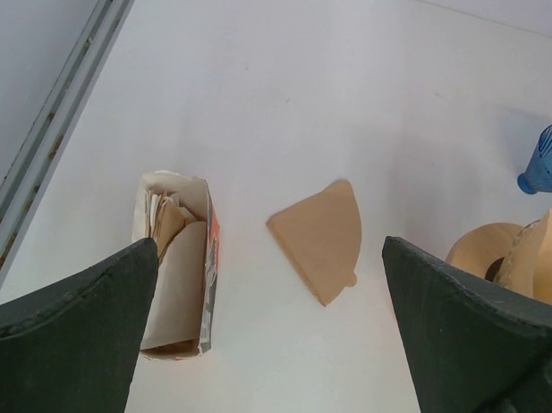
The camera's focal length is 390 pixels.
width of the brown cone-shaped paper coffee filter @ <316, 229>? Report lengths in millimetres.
Best guess: 96 mm.
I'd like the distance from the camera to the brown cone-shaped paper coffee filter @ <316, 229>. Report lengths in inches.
It's about 17.7 in away.
